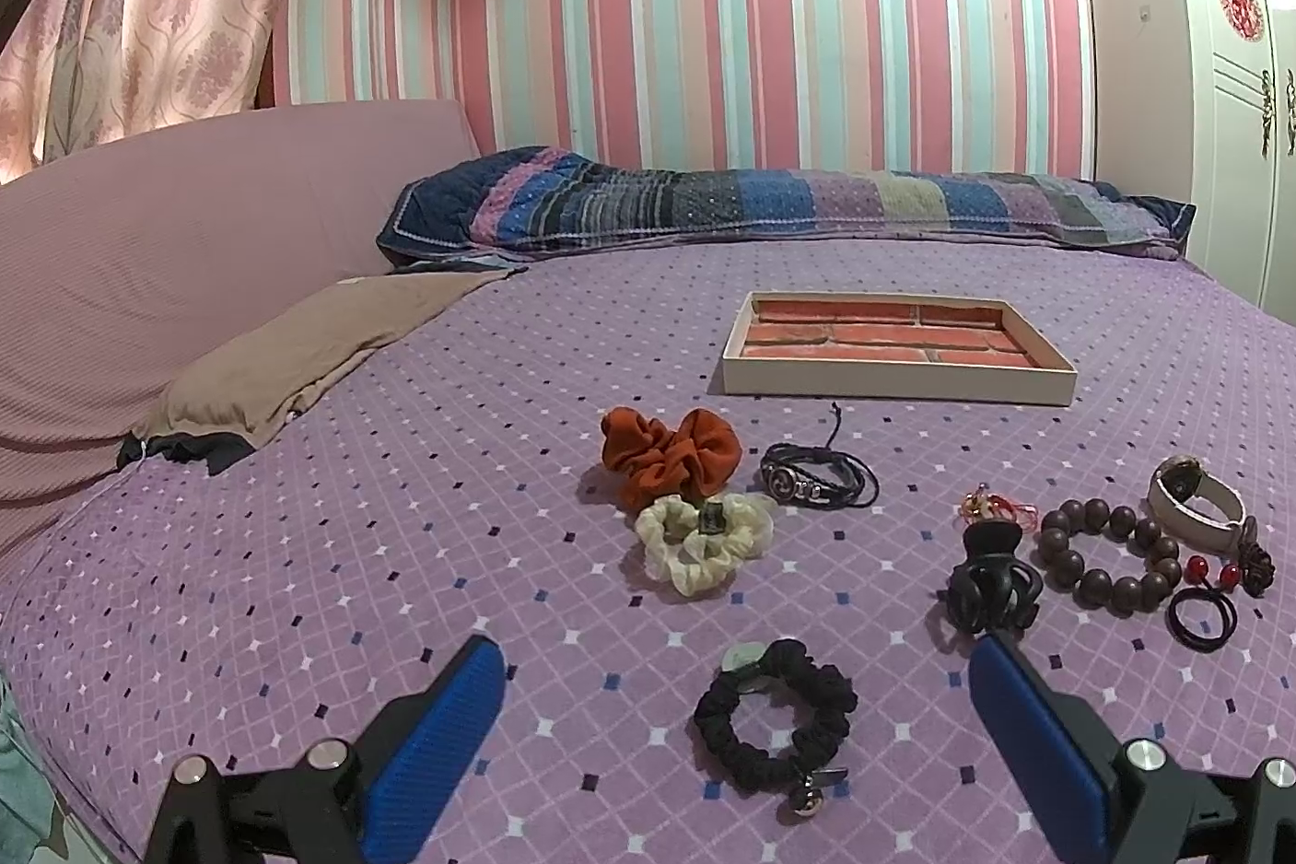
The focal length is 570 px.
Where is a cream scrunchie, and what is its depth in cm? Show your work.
Position in the image: (701, 542)
Edge pixels: (641, 546), (770, 544)
Size in pixels = √((770 − 641)² + (546 − 544)²) = 129 px
Actual size ≈ 7.1 cm
Distance from the camera = focal length × actual size / size in pixels = 570 × 7.1 / 129 = 31.4 cm
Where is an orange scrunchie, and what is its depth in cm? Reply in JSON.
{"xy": [669, 455], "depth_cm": 33.2}
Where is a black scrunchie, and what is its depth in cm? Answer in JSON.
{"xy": [775, 718], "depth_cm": 23.1}
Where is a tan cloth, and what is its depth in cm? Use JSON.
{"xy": [300, 344], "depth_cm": 68.7}
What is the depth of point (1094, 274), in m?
0.963
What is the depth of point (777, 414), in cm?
47.4
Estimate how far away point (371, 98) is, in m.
1.193
